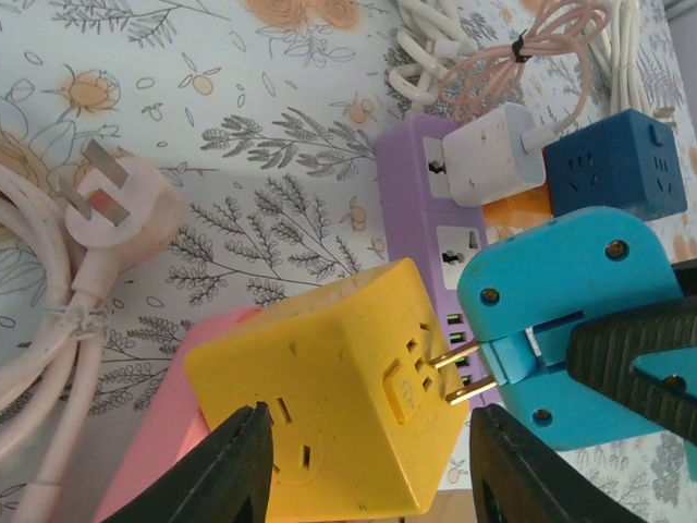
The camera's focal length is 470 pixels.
Prompt: Suppose the dark blue cube socket @ x=611, y=162 is dragged straight away from the plug @ x=496, y=169. Which way does it move in the camera's view, right or left?
Response: right

Prompt: If x increases rightward in the image, is the image x of the plug @ x=496, y=169 minus the image x of the dark blue cube socket @ x=611, y=162 negative or positive?
Response: negative

